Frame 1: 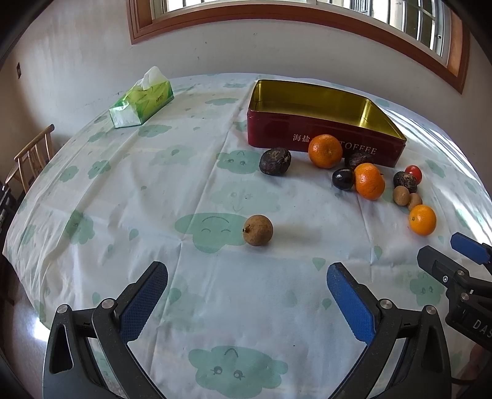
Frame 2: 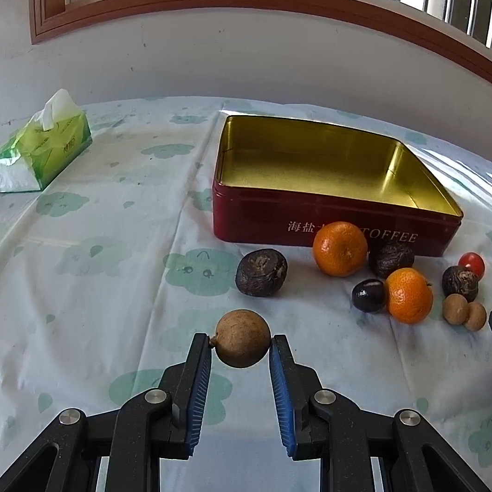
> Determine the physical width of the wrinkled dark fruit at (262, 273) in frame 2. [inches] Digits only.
1.3
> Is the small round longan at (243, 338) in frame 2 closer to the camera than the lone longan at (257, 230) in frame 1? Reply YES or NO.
YES
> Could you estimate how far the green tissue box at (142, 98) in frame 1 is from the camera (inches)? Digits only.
11.6
